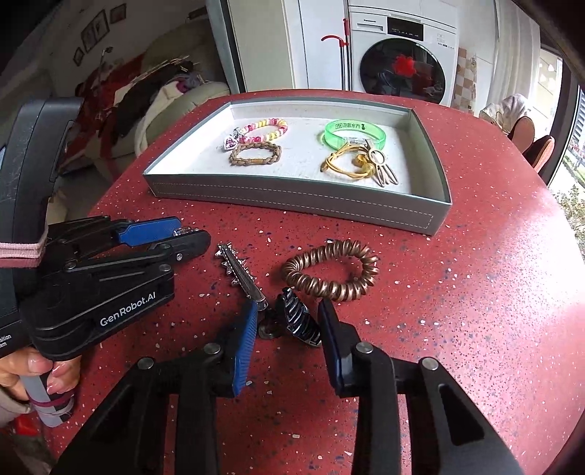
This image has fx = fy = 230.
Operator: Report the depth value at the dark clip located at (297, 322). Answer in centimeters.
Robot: 11.1
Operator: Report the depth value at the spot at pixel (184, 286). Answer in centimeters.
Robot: 15.6
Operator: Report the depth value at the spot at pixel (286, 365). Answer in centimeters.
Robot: 11.7
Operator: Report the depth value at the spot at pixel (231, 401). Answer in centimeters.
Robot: 10.6
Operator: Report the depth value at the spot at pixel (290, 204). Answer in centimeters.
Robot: 17.8
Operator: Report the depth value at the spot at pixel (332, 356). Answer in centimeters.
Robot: 7.4
